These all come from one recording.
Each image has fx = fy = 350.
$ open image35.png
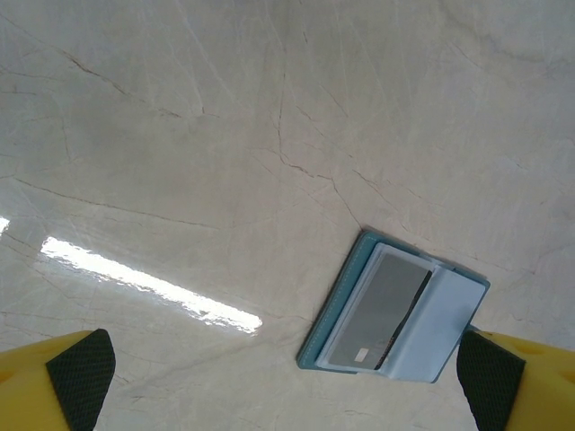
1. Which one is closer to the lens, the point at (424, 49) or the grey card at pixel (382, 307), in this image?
The point at (424, 49)
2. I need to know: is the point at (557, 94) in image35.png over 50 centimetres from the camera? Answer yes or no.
No
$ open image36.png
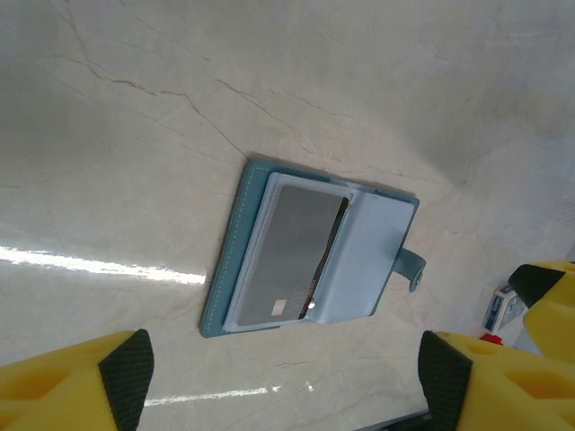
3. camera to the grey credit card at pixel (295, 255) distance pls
20.9 centimetres
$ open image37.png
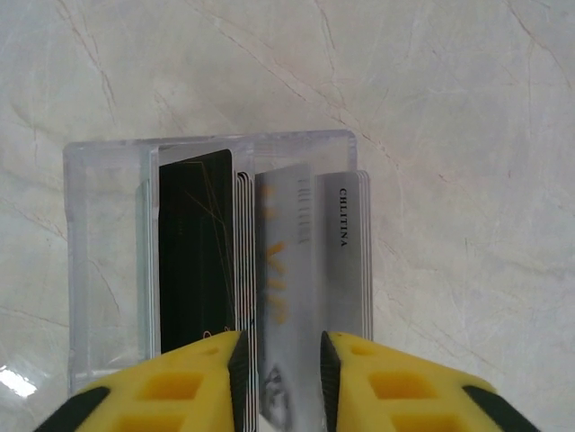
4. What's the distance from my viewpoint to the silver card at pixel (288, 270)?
11.4 centimetres
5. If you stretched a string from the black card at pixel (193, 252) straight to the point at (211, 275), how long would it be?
1.1 centimetres
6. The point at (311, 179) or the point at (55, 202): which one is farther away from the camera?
The point at (55, 202)
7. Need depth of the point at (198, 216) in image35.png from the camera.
18.0 centimetres
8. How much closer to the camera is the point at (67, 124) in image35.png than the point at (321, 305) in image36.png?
9.8 centimetres
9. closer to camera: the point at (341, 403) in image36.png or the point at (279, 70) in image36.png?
The point at (279, 70) in image36.png
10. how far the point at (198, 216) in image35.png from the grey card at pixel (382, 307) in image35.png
14.5 centimetres
